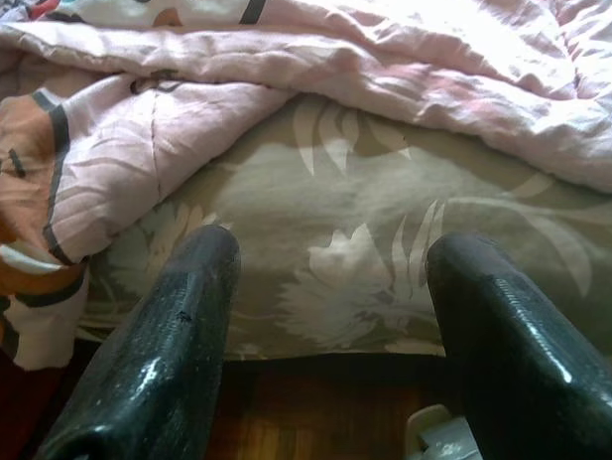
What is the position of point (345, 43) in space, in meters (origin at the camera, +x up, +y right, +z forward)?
(0.126, 0.026, 0.268)

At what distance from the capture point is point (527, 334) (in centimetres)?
6.1

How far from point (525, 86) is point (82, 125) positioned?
297 millimetres

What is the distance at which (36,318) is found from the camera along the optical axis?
0.26 metres

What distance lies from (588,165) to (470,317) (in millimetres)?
212

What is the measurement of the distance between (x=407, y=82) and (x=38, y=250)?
26.2 centimetres

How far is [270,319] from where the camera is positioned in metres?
0.33

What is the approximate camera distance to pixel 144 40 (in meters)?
0.29

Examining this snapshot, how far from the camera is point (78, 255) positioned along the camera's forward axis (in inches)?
10.05

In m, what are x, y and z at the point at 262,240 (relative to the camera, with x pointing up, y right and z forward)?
(-0.008, -0.031, 0.281)

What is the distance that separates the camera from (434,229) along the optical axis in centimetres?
26.1

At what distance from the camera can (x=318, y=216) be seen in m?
0.27

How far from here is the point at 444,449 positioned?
24.1cm

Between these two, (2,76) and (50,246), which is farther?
(2,76)

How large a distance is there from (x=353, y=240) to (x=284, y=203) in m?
0.05

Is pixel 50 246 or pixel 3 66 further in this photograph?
pixel 3 66

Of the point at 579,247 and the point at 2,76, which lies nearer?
the point at 579,247

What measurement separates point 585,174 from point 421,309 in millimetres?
135

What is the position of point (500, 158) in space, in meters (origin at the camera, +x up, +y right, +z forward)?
(0.046, 0.124, 0.255)

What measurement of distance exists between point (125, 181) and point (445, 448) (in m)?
0.26

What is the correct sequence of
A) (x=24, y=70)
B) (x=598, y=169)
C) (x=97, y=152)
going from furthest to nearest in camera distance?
(x=24, y=70)
(x=97, y=152)
(x=598, y=169)

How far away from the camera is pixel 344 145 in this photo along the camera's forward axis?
0.28m

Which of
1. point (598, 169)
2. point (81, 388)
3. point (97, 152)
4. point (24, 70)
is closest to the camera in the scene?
point (81, 388)
